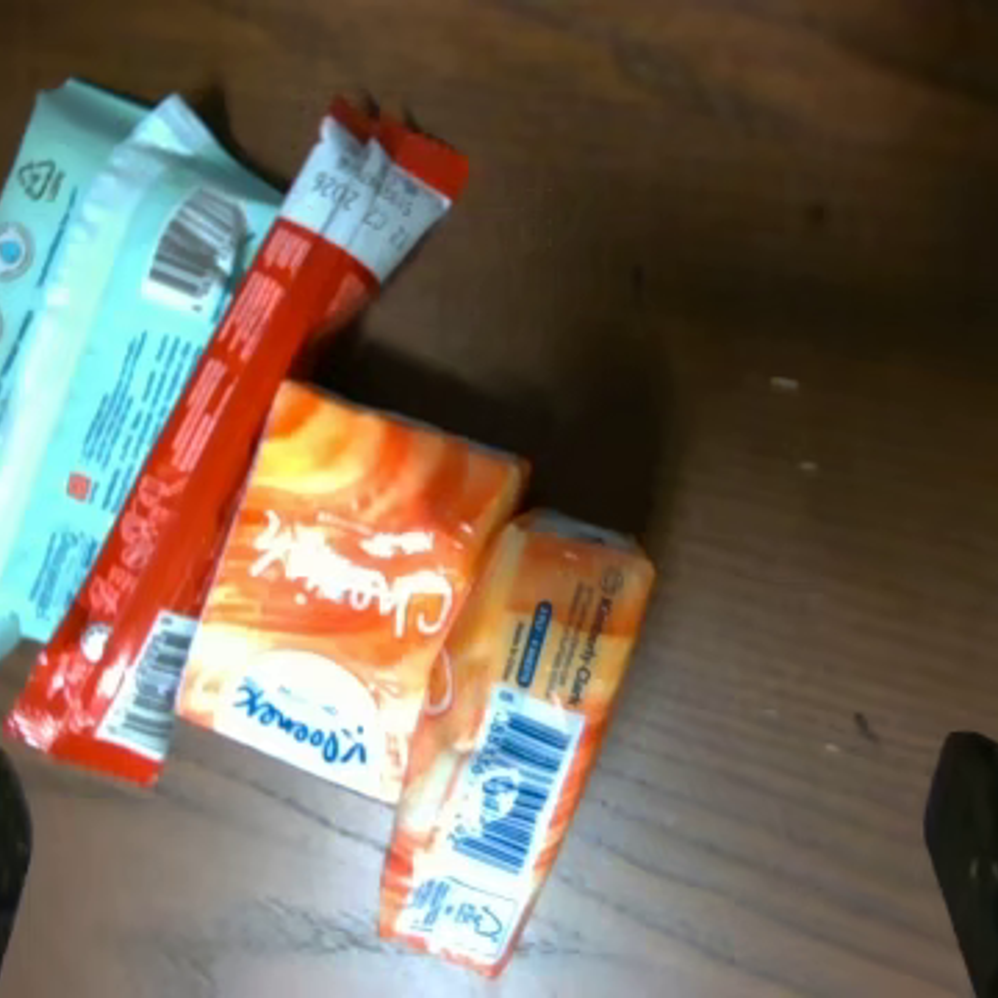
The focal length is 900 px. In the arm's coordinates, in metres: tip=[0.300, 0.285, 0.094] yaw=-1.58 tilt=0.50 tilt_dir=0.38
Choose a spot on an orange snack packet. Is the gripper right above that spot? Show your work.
Orange snack packet: at (533, 663)
Spot straight below the gripper: (527, 720)
Error right in the image ≈ 0.001 m
Error up in the image ≈ 0.009 m
Image right, in the arm's axes = (cos(yaw), sin(yaw)) = (cos(-1.58), sin(-1.58)) = (-0.009, -1.000)
Image up, in the arm's axes = (-sin(yaw), cos(yaw)) = (1.000, -0.009)
Move = error right * image right + error up * image up = 0.001 * (-0.009, -1.000) + 0.009 * (1.000, -0.009) = (0.009, -0.001) m
New position = tip + move = (0.300, 0.285) + (0.009, -0.001) = (0.309, 0.284) m
Length of the move = sqrt(0.009^2 + (-0.001)^2) = 0.009 m
Lined up (within 0.02 m)? 0.009 < 0.02, so yes
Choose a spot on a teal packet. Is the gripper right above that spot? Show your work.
Teal packet: at (131, 217)
Spot straight below the gripper: (527, 720)
Error right in the image ≈ -0.089 m
Error up in the image ≈ 0.096 m
Image right, in the arm's axes = (cos(yaw), sin(yaw)) = (cos(-1.58), sin(-1.58)) = (-0.009, -1.000)
Image up, in the arm's axes = (-sin(yaw), cos(yaw)) = (1.000, -0.009)
Move = error right * image right + error up * image up = -0.089 * (-0.009, -1.000) + 0.096 * (1.000, -0.009) = (0.097, 0.088) m
New position = tip + move = (0.300, 0.285) + (0.097, 0.088) = (0.397, 0.373) m
Length of the move = sqrt(0.097^2 + 0.088^2) = 0.131 m
Lined up (within 0.02 m)? 0.131 >= 0.02, so no
